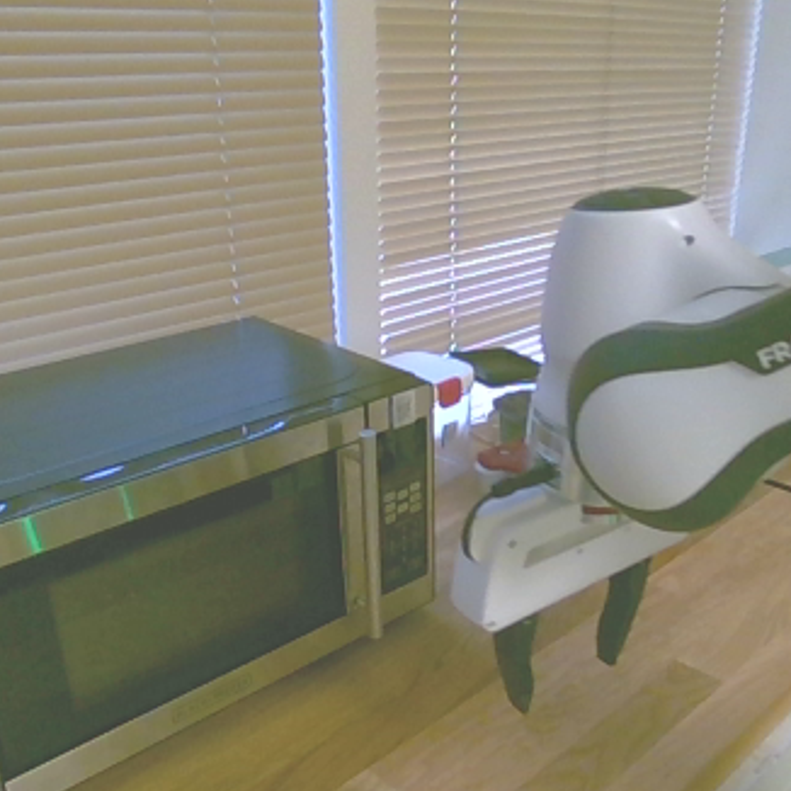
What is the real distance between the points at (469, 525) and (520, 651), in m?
0.117
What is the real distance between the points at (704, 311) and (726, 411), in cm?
7.7
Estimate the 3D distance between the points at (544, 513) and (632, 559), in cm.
10.7
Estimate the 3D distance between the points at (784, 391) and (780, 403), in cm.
0.5
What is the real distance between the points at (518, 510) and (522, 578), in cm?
4.3
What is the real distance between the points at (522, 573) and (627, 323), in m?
0.162
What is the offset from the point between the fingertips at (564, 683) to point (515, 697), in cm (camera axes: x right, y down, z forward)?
-3.8, 0.2, -3.4
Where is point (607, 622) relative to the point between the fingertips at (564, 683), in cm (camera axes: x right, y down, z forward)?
3.2, -4.3, 0.5
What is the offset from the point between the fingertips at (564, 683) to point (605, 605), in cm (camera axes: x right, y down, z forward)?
3.0, -5.5, 0.2
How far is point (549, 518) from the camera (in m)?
0.575
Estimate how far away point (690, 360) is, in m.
0.409
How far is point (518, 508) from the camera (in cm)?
57.4
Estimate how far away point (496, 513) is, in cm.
56.5
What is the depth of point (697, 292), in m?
0.506
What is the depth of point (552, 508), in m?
0.577
